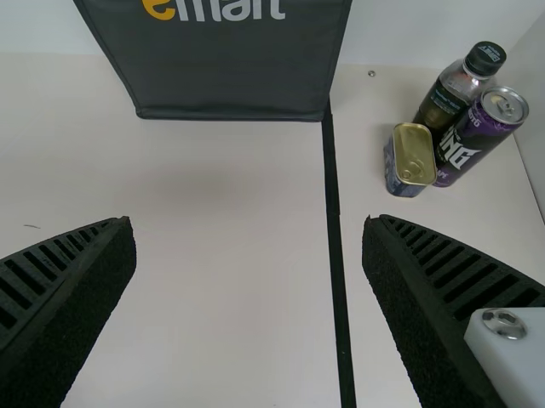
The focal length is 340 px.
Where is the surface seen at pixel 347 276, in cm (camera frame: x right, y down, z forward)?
(9.6, 9.5, 43.4)

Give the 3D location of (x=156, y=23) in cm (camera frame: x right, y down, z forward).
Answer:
(-12.9, -19.9, 36.5)

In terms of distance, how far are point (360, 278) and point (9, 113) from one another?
58.1 cm

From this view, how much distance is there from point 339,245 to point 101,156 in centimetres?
36.6

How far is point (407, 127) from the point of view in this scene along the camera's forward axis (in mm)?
482

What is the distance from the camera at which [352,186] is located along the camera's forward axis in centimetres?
49.1

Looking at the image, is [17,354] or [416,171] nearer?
[17,354]

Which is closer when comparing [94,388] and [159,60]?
[94,388]

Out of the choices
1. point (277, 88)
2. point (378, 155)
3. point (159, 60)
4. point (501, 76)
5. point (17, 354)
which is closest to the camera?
point (17, 354)

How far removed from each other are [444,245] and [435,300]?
0.024 meters

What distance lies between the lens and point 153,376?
375mm

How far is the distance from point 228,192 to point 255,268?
116 mm

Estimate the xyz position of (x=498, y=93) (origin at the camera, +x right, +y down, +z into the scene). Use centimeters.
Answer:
(25.9, -12.6, 38.0)

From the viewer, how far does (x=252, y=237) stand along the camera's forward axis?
1.476ft

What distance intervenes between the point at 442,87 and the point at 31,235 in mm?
570

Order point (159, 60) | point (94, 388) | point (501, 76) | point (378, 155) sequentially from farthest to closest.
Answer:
point (501, 76), point (378, 155), point (159, 60), point (94, 388)

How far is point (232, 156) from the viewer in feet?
1.645

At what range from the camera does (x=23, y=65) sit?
0.558m

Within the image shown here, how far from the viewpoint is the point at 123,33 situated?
1.246 ft

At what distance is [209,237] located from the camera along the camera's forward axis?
44.7 cm

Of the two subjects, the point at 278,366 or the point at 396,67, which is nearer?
the point at 278,366

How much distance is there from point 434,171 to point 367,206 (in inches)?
4.00

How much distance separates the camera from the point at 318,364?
0.388 m
